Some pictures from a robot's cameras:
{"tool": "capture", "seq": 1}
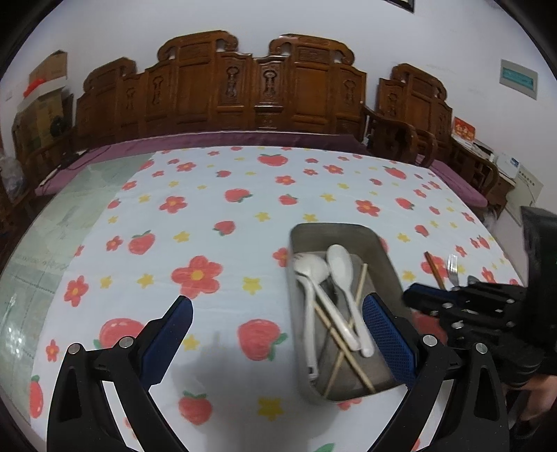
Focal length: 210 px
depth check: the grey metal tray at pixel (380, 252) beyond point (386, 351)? Yes.
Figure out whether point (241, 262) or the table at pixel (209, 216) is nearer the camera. point (241, 262)
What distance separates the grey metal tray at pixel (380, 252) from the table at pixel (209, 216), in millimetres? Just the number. 277
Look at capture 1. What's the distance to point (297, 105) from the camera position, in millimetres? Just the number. 1081
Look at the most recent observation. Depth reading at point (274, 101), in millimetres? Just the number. 1065
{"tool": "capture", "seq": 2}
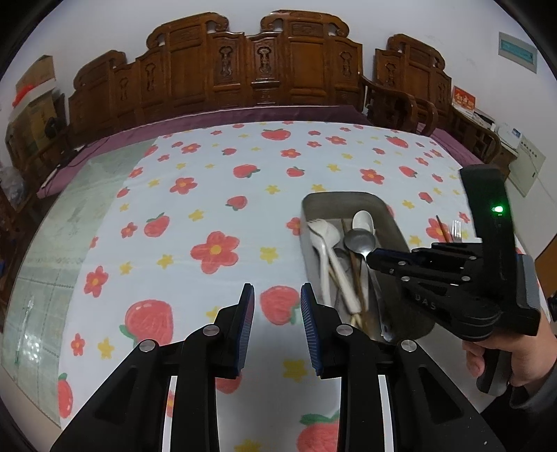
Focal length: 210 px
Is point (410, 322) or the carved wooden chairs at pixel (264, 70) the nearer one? point (410, 322)
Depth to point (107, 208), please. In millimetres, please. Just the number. 352
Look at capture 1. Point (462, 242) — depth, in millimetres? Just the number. 361
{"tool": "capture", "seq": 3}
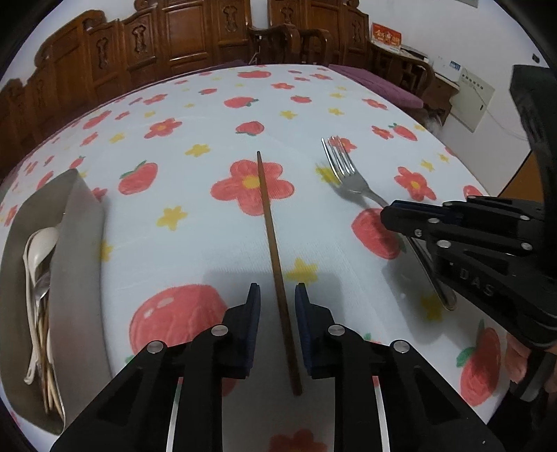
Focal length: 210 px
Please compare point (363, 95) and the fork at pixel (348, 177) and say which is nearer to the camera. fork at pixel (348, 177)
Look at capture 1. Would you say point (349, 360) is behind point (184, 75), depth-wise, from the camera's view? No.
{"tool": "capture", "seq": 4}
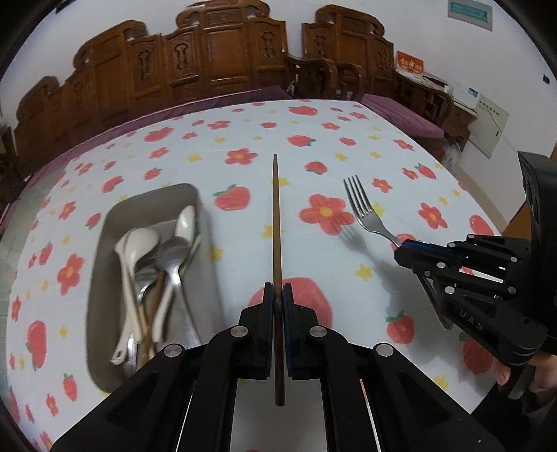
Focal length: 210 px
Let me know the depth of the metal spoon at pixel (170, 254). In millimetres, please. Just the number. 210
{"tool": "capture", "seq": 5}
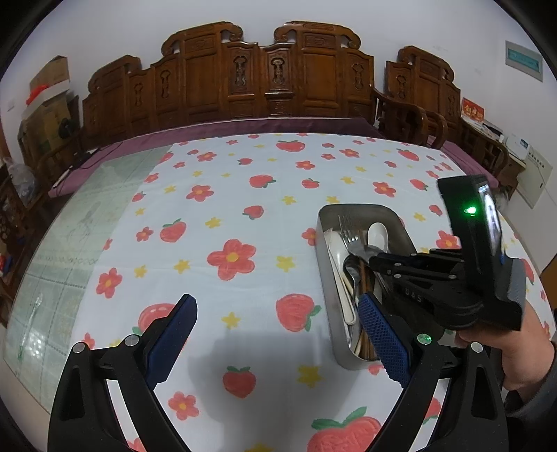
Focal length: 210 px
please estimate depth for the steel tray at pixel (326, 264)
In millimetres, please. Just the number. 244
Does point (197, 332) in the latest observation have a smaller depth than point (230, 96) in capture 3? Yes.
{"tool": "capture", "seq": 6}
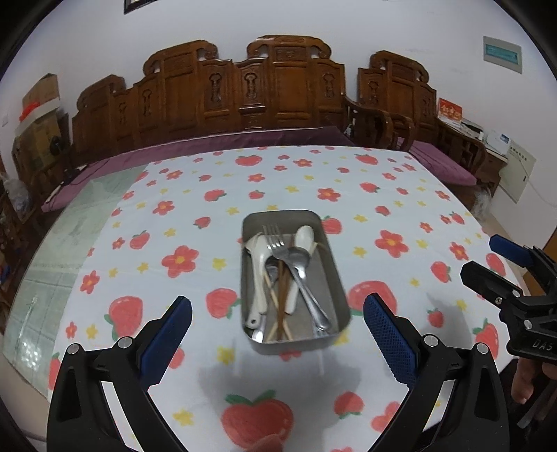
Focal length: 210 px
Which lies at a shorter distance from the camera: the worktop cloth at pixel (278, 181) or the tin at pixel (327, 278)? tin
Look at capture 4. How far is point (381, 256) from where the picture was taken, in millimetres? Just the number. 230
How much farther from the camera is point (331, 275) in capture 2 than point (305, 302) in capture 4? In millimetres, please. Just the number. 59
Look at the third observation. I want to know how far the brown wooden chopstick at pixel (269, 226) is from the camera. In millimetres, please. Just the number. 160
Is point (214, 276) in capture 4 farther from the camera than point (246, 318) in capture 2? Yes.
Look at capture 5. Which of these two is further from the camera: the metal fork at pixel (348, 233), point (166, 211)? point (166, 211)
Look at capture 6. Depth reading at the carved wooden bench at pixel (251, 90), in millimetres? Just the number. 1078
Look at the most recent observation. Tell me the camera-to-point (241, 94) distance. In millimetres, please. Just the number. 1084
